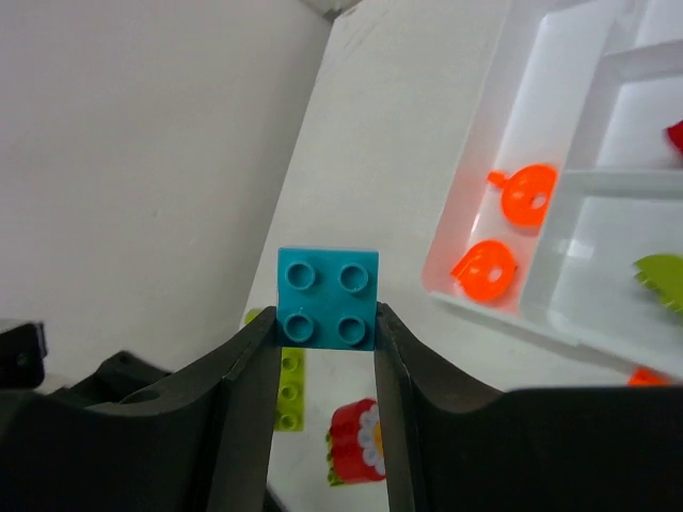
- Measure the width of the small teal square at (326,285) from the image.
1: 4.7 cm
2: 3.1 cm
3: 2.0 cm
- 2
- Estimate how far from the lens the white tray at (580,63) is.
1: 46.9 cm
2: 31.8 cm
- 2
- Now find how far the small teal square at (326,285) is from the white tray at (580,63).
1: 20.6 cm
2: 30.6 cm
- 2
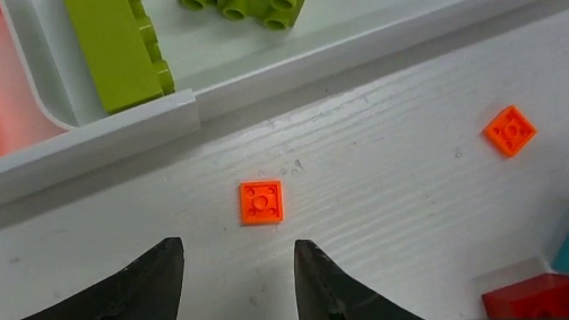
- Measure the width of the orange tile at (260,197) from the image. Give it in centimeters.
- 1.7 cm.
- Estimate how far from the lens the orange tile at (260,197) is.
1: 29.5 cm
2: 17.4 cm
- 2
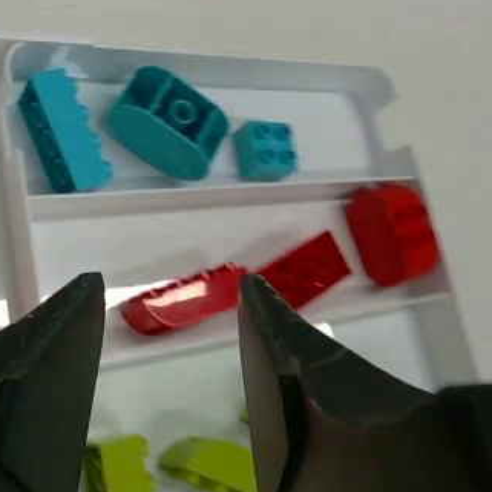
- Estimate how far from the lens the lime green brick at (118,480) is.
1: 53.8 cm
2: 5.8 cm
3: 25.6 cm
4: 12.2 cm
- 3
